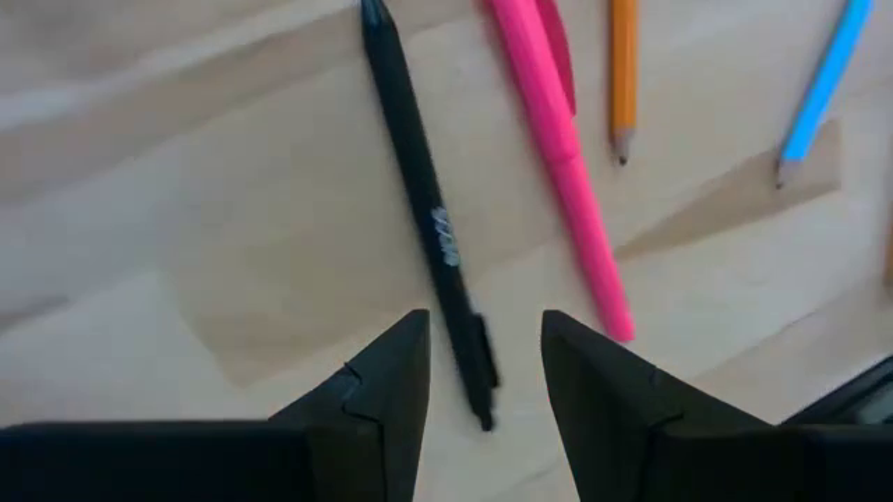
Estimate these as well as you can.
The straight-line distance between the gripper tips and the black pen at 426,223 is 4cm.
